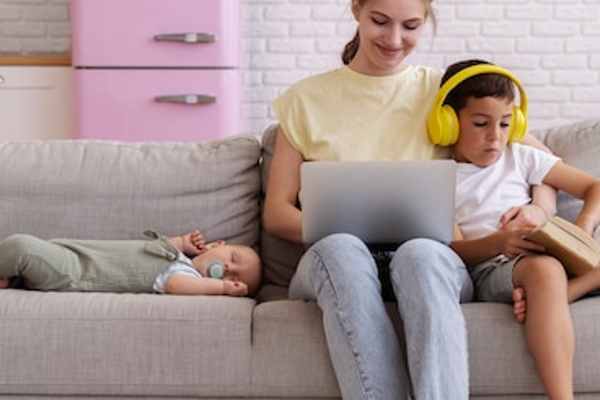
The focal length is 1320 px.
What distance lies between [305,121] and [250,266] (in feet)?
1.20

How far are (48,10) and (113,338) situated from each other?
11.0ft

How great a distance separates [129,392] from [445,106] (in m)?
0.95

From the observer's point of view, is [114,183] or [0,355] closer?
[0,355]

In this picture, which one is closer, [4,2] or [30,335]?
[30,335]

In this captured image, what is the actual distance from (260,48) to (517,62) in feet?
3.63

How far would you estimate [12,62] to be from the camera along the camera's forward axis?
528 centimetres

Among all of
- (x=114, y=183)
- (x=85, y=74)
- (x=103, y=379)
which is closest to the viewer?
(x=103, y=379)

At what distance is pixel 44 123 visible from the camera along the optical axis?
17.5 feet

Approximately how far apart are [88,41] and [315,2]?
1.05m

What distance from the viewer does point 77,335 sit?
268cm

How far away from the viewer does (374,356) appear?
2528 millimetres

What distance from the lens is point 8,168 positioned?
329 centimetres

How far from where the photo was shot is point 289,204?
9.86 ft

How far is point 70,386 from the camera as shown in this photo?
8.77 feet

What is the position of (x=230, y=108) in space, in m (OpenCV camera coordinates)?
(-0.27, -0.36, 5.20)

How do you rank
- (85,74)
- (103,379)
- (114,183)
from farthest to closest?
(85,74), (114,183), (103,379)

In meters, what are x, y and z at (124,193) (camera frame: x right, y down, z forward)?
(-0.43, -0.02, 3.24)

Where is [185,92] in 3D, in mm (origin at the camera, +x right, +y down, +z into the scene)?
(-449, -420, 5175)

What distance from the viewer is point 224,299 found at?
110 inches

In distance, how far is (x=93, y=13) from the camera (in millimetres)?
5163

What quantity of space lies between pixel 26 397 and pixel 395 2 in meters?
1.16

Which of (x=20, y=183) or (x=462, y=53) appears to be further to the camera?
(x=462, y=53)
